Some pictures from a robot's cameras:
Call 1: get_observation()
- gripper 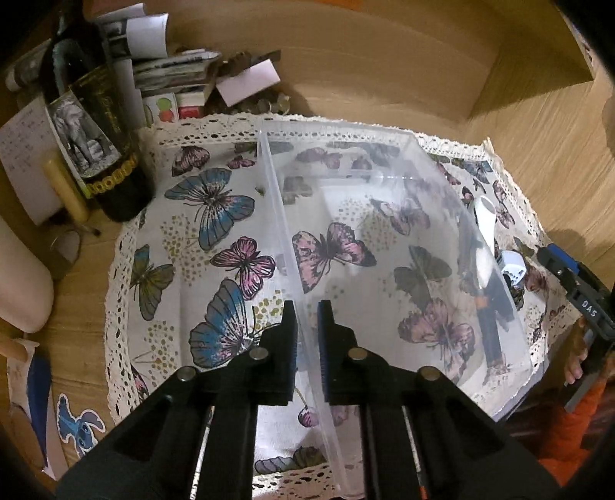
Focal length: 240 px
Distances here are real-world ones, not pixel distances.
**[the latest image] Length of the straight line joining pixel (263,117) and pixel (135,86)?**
approximately 0.151 metres

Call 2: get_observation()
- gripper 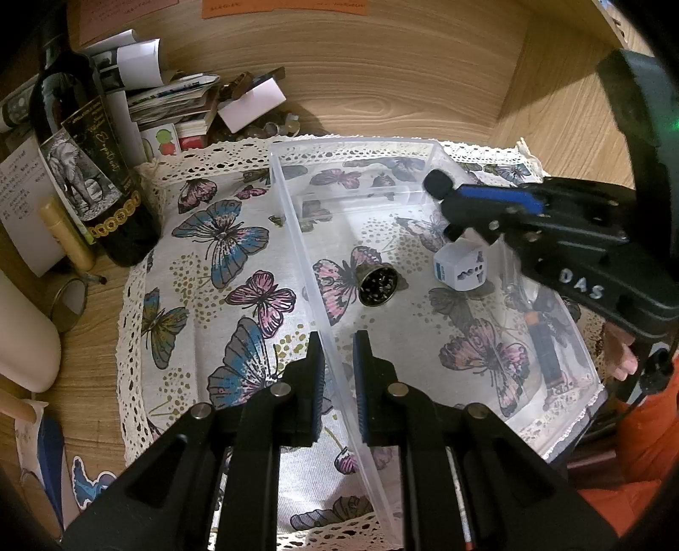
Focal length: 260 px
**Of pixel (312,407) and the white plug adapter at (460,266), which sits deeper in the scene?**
the white plug adapter at (460,266)

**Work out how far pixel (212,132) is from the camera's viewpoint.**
approximately 0.224 metres

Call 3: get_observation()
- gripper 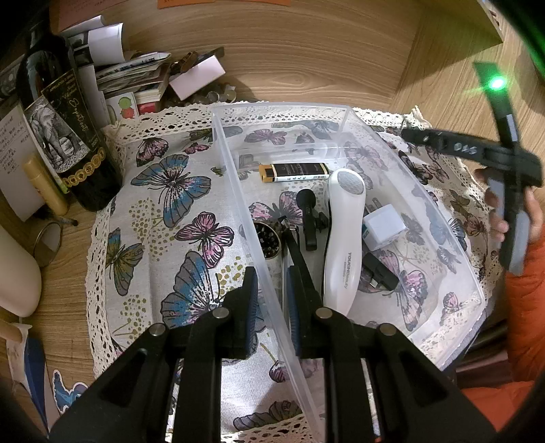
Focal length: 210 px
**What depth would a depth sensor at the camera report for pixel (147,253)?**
approximately 0.161 metres

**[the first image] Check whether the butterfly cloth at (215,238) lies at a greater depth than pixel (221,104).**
nope

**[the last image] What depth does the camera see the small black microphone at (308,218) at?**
approximately 0.185 metres

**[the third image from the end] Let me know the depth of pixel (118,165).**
approximately 0.152 metres

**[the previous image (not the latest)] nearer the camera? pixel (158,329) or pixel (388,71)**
pixel (158,329)

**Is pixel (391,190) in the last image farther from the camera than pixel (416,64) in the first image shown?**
nope

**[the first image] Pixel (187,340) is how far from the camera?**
approximately 0.145 metres

